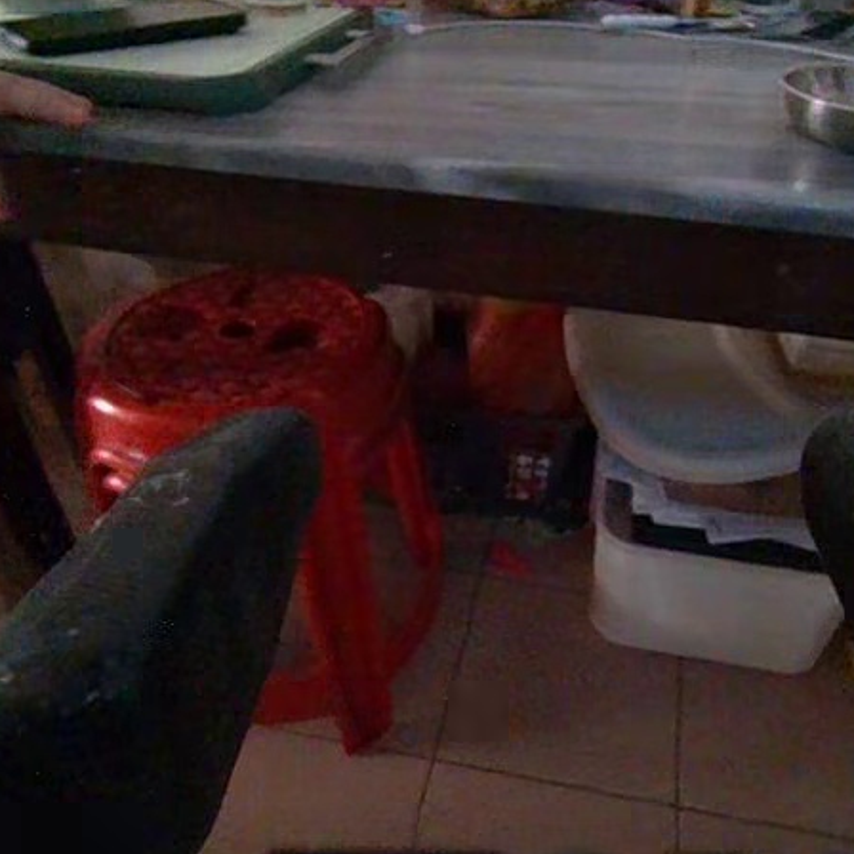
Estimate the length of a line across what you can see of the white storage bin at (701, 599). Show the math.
Physical size ≈ 29.9 cm
Edge pixels: (595, 551), (818, 653)
Size in pixels = √((818 − 595)² + (653 − 551)²) = 245 px
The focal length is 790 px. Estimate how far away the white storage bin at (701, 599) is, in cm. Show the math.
Distance from the camera = focal length × physical size ÷ size in pixels = 790 × 29.9 ÷ 245 = 96.4 cm
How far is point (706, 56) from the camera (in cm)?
65.3
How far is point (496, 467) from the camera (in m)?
1.11
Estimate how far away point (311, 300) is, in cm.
76.8
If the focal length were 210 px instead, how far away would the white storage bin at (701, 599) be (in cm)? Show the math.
Distance from the camera = focal length × physical size ÷ size in pixels = 210 × 29.9 ÷ 245 = 25.6 cm
